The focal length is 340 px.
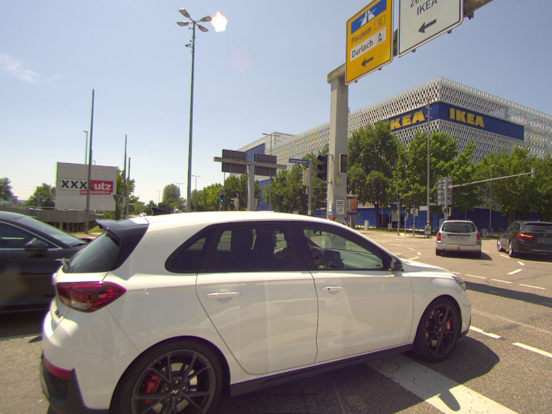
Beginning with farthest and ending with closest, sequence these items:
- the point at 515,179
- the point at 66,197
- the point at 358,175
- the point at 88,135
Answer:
the point at 358,175, the point at 515,179, the point at 66,197, the point at 88,135

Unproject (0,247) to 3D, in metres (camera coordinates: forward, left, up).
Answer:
(4.20, 3.29, -0.47)

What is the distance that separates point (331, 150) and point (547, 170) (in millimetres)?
52840

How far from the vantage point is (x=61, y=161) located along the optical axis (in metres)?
32.6

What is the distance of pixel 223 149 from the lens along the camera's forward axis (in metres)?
27.2

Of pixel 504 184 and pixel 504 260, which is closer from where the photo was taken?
pixel 504 260

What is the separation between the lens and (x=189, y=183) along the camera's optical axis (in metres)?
22.9

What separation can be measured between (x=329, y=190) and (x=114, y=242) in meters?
8.71

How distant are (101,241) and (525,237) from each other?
1437 cm

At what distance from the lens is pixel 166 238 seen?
2.49 meters

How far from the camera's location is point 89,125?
93.3 ft

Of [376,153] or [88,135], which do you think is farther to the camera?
[376,153]

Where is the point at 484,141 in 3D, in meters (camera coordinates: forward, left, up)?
(72.89, -45.81, 13.84)

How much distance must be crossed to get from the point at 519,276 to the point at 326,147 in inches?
242

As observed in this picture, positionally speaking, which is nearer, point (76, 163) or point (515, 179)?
point (76, 163)

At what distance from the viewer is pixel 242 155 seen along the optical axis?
27.9 metres

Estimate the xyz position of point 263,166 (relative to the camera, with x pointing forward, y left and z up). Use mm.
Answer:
(28678, 1058, 3267)

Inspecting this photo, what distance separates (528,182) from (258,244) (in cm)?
5935

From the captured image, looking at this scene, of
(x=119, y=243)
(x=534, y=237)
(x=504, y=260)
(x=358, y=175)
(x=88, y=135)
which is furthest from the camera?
(x=358, y=175)

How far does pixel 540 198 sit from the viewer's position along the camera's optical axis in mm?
46055

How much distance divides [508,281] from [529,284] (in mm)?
411

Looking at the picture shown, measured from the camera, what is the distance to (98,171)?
33646mm

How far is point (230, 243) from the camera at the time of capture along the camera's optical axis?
3.42 meters
